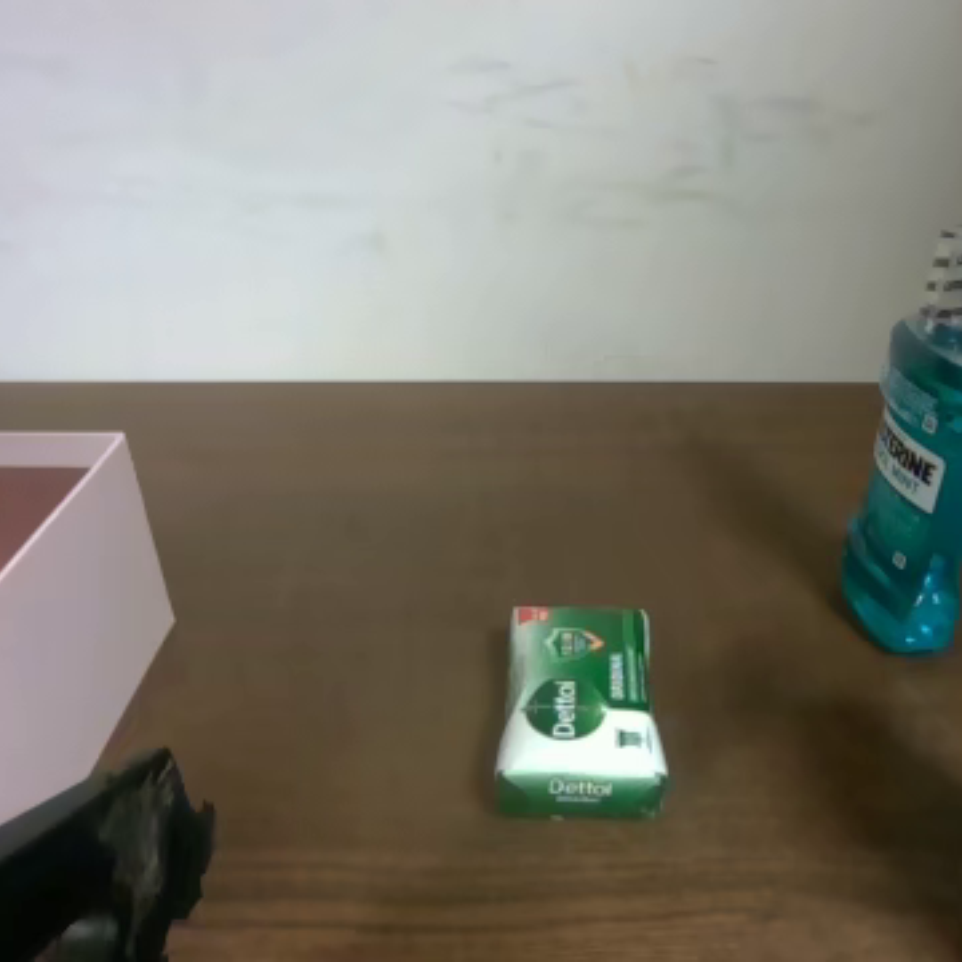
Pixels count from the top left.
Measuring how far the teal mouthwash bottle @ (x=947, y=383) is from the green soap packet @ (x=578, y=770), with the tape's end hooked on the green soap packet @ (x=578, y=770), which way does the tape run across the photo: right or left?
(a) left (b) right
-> b
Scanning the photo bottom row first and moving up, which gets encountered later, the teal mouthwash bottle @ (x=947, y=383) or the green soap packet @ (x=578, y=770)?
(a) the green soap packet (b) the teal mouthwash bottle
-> b
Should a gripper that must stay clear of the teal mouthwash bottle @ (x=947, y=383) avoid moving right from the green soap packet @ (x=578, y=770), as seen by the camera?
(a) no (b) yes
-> b
